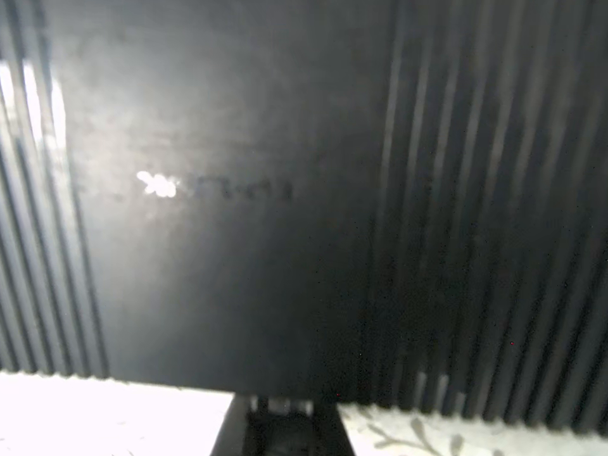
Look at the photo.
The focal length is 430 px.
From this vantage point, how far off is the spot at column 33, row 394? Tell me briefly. That's 0.113 m.
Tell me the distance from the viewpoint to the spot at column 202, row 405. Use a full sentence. The camera is 0.110 m from the spot at column 202, row 405.
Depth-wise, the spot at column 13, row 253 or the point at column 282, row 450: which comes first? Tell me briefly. The spot at column 13, row 253.
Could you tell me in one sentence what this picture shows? A blurry close-up of a dark, ribbed object with a smooth panel and faint raised markings, above a pale surface with a leafy pattern.
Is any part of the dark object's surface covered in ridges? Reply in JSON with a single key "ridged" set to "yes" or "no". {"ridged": "yes"}
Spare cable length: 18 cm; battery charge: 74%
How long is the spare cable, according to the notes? 18 cm
